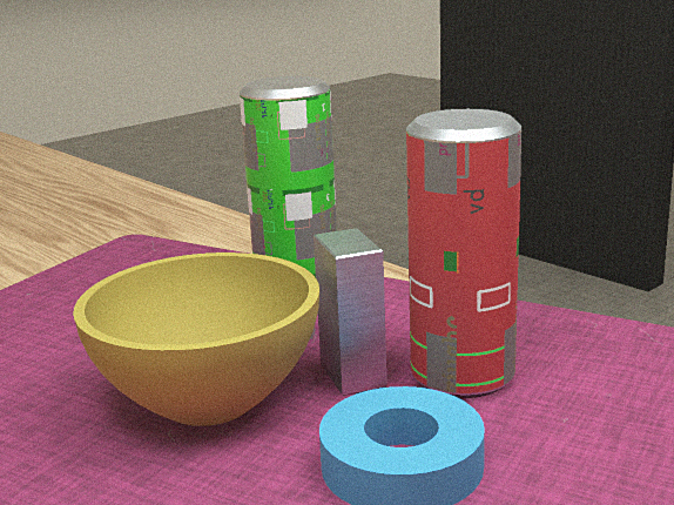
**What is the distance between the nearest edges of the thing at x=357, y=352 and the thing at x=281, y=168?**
7.2 cm

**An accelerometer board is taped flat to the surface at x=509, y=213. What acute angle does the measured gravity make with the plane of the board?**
0°

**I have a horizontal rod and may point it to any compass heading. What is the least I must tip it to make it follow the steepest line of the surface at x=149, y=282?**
80°

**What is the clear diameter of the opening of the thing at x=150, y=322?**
10.5 cm

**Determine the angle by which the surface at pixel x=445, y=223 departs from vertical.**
0°

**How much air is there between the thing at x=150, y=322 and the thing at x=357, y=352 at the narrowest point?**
0.5 cm

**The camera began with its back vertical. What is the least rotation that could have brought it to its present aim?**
21°

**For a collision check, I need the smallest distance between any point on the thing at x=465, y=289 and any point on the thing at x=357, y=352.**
1.4 cm

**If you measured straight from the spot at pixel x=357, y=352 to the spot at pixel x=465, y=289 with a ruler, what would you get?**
6.5 cm

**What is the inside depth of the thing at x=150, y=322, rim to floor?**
5.4 cm

